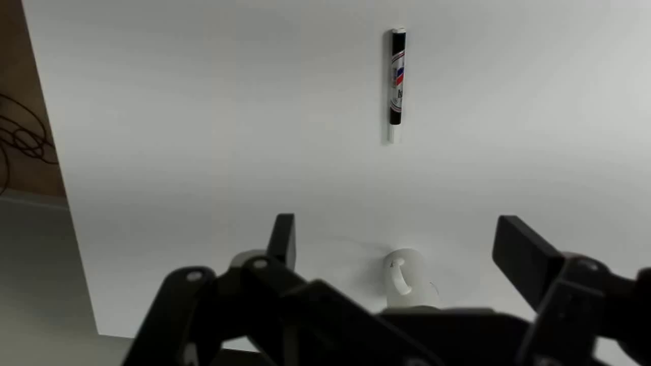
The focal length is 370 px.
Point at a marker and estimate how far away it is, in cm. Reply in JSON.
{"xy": [398, 37], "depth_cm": 44.2}
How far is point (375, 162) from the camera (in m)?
0.54
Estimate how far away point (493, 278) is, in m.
0.65
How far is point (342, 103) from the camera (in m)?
0.50
